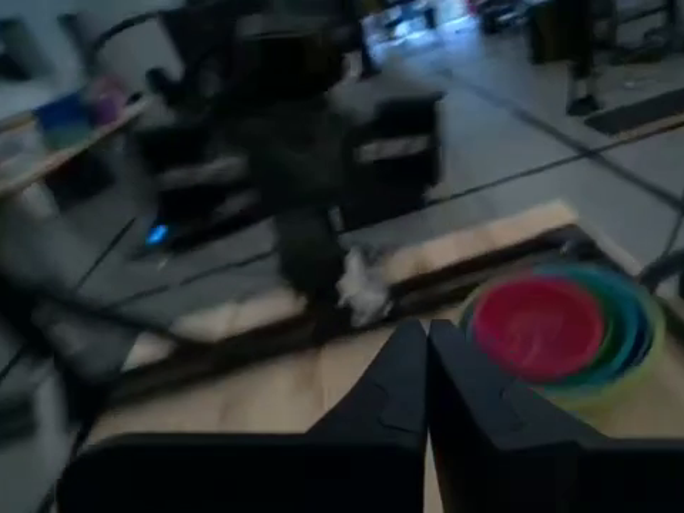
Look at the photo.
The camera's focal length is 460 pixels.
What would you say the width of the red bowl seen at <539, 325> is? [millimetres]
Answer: approx. 115 millimeters
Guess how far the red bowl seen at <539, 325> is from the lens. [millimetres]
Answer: approx. 455 millimeters
